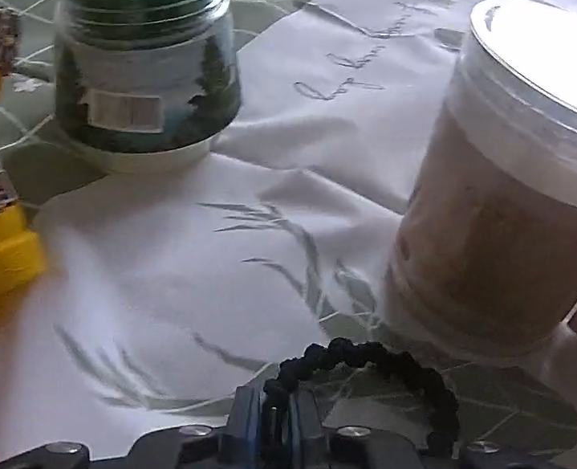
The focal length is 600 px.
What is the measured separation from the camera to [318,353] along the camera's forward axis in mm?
173

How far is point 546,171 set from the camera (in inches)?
5.91

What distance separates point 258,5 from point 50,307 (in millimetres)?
280

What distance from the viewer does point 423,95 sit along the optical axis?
31.6cm

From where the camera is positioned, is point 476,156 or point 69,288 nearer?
point 476,156

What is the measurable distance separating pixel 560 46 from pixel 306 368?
0.401 feet

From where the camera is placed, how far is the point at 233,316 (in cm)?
19.5

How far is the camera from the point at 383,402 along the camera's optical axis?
16.2cm

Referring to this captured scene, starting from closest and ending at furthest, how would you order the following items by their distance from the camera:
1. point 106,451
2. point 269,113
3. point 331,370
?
point 106,451
point 331,370
point 269,113

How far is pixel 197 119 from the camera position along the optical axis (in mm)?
235

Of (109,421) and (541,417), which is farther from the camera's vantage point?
(541,417)

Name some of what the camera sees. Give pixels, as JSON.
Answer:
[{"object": "green-lidded glass jar", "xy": [144, 57]}, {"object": "black beaded bracelet", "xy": [422, 370]}]

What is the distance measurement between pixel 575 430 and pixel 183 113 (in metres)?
0.184

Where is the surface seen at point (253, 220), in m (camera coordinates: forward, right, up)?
(0.233, -0.014, 0.006)

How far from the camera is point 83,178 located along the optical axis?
0.772 ft

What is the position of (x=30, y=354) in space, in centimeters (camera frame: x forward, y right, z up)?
(16.3, -7.6, -3.5)

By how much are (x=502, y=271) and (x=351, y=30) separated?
0.817 feet

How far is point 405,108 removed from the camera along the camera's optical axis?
0.998 ft
